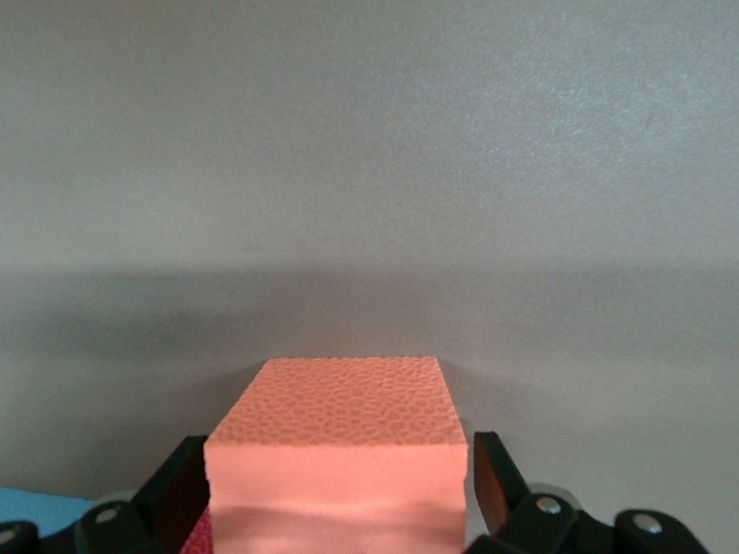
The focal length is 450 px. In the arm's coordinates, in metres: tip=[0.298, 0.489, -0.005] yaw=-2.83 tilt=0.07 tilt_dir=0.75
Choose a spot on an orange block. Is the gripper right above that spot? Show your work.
Orange block: at (337, 461)
Spot straight below the gripper: (342, 441)
Gap right in the image ≈ 0.007 m
Gap up in the image ≈ 0.027 m (as if seen from straight overhead; perspective puts the point's pixel below the landing spot)
Image right, in the arm's axes = (cos(yaw), sin(yaw)) = (cos(-2.83), sin(-2.83)) = (-0.952, -0.307)
Image up, in the arm's axes = (-sin(yaw), cos(yaw)) = (0.307, -0.952)
Move = gap right × image right + gap up × image up = 0.007 × (-0.952, -0.307) + 0.027 × (0.307, -0.952) = (0.002, -0.028) m
Goal = tip + move = (0.298, 0.489) + (0.002, -0.028) = (0.300, 0.461) m
Distance to move = √(0.002² + (-0.028)²) = 0.028 m
Lined up (within 0.02 m)? 0.028 ≥ 0.02, so no
